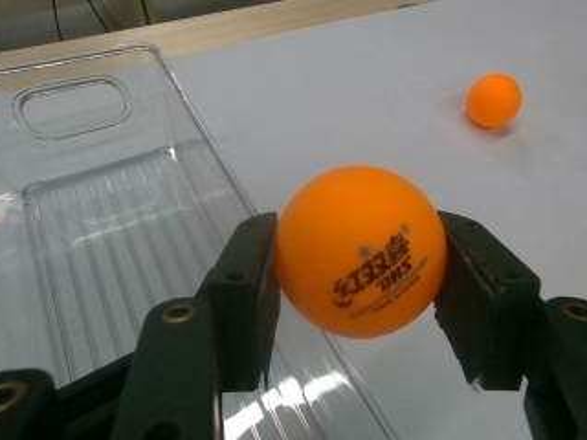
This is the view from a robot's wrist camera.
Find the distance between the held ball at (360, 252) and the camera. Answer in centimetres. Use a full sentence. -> The held ball at (360, 252) sits 6.8 cm from the camera.
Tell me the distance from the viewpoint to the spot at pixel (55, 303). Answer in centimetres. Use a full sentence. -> The estimated depth of the spot at pixel (55, 303) from the camera is 20.5 cm.
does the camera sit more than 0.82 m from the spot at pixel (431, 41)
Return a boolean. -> False
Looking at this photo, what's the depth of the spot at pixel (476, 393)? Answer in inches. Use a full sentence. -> The depth of the spot at pixel (476, 393) is 7.3 in.
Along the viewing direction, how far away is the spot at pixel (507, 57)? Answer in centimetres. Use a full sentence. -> Relative to the camera, the spot at pixel (507, 57) sits at a depth of 37.7 cm.
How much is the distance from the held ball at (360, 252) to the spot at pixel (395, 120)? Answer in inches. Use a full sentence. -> The real-world distance between the held ball at (360, 252) and the spot at pixel (395, 120) is approximately 10.4 in.
